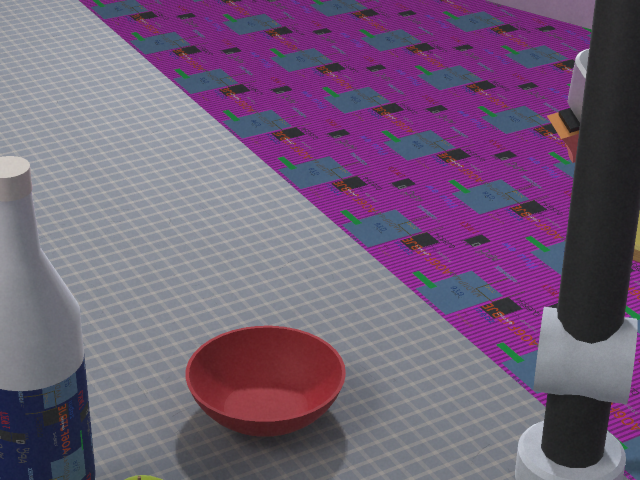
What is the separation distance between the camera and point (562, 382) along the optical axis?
0.993 m

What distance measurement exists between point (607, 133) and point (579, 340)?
15.5 cm

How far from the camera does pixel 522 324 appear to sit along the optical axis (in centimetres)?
260.9

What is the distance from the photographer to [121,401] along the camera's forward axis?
45.59 inches

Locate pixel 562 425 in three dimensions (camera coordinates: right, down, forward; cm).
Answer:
(18.1, 13.9, 102.3)

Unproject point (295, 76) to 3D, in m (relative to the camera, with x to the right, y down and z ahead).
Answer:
(-0.064, -0.427, 3.574)

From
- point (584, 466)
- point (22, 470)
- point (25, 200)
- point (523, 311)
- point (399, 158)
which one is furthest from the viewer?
point (399, 158)

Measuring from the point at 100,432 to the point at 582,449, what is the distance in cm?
38.9

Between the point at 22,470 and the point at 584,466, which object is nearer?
the point at 22,470

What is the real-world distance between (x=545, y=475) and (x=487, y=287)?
1695 mm

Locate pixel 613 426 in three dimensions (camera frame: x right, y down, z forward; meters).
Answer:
(0.503, 0.320, 2.348)

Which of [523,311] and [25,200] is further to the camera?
[523,311]

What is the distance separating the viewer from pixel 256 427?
1078mm

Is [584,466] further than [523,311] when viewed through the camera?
No

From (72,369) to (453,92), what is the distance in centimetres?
265.3

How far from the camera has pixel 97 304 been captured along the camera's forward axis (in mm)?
1283

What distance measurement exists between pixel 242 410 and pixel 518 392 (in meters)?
0.238

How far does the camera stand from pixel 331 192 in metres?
3.043

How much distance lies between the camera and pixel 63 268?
1337 mm

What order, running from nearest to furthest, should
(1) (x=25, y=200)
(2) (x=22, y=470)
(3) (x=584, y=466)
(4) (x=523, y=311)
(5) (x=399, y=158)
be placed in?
(1) (x=25, y=200) < (2) (x=22, y=470) < (3) (x=584, y=466) < (4) (x=523, y=311) < (5) (x=399, y=158)

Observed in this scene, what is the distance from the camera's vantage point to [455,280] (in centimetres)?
273.9

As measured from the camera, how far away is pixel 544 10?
394.4cm
